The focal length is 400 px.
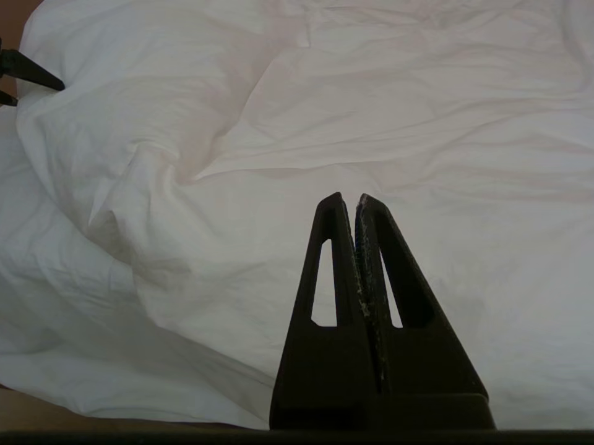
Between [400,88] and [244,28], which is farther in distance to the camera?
[244,28]

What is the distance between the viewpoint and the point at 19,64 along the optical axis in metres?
0.451

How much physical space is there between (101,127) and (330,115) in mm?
274

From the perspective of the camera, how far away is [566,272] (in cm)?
34.2

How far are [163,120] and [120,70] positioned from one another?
0.158 m

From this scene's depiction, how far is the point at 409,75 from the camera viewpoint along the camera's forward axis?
64.1cm

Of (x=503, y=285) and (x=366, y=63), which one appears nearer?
(x=503, y=285)

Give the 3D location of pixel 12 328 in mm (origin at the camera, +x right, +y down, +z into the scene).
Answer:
(-402, 150, 590)

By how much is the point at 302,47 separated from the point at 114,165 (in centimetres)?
45.0

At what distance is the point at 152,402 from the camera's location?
0.577m

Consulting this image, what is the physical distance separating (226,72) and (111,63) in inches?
6.31

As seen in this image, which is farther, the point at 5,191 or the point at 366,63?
the point at 366,63

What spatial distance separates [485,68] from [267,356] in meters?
0.618

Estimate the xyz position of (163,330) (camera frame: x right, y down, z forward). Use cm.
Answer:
(-11.8, 9.6, 36.3)

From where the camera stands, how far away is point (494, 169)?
43.7 cm

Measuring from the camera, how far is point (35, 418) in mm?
877

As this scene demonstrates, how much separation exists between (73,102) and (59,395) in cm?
42.0

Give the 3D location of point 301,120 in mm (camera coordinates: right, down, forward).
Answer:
(7, -134, 525)

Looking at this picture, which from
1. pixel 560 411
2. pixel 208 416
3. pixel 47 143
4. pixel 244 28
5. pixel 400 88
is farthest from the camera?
pixel 244 28

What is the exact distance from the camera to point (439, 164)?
0.458 metres

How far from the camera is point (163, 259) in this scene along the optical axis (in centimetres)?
34.2

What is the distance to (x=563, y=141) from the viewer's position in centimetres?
46.1

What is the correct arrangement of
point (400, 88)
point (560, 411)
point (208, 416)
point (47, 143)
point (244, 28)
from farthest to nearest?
1. point (244, 28)
2. point (400, 88)
3. point (208, 416)
4. point (47, 143)
5. point (560, 411)
